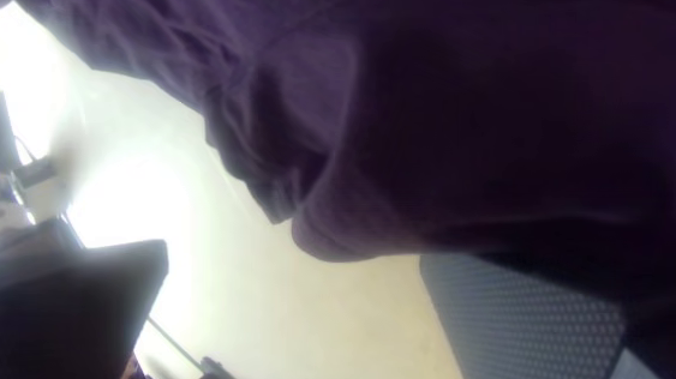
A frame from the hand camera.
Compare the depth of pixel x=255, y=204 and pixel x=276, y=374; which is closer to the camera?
pixel x=255, y=204
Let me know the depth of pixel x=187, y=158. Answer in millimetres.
approx. 233 mm
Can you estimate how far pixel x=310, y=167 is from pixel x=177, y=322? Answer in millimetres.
approx. 331 mm
